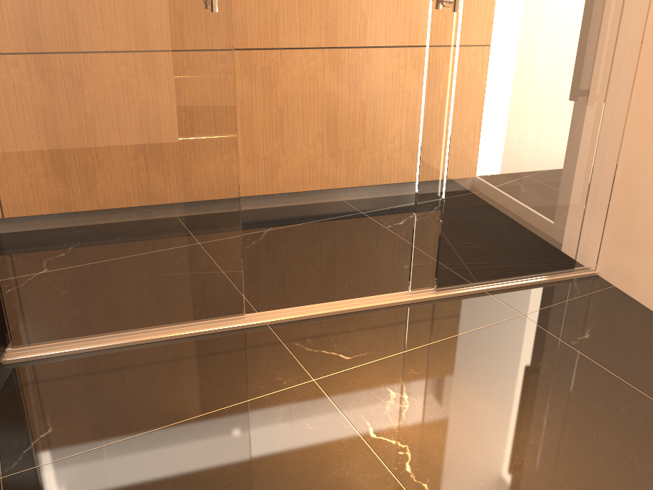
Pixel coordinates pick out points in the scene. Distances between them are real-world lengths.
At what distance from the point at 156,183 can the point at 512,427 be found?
148 cm

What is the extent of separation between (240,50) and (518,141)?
1574 mm

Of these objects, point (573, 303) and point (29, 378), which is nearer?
point (29, 378)

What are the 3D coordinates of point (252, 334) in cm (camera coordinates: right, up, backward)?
(-29, -36, -254)

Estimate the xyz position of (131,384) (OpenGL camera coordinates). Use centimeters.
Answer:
(-68, -49, -224)

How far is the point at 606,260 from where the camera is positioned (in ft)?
9.81

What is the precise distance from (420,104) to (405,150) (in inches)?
11.6

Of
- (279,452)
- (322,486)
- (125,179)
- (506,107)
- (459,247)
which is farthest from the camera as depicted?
(459,247)

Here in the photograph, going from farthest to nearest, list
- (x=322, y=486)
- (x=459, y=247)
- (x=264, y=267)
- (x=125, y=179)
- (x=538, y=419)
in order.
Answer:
1. (x=264, y=267)
2. (x=459, y=247)
3. (x=125, y=179)
4. (x=538, y=419)
5. (x=322, y=486)

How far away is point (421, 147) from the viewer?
2.54 meters

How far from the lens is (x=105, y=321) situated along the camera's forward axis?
243cm

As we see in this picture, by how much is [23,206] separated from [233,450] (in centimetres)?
109

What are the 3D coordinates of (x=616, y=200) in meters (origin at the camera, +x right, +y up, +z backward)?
(1.34, 0.20, -2.88)

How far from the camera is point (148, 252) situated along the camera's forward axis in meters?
2.37

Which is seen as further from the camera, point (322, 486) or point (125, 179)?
point (125, 179)

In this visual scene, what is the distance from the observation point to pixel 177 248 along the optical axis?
7.88 feet

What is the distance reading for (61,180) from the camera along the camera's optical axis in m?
2.18

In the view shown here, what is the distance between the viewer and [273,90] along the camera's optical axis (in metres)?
3.49

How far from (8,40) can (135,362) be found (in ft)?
3.83

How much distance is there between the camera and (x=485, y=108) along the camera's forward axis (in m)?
2.52

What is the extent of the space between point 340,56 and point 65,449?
2462 mm

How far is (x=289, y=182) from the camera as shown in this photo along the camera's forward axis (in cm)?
374

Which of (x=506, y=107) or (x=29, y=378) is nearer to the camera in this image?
(x=29, y=378)
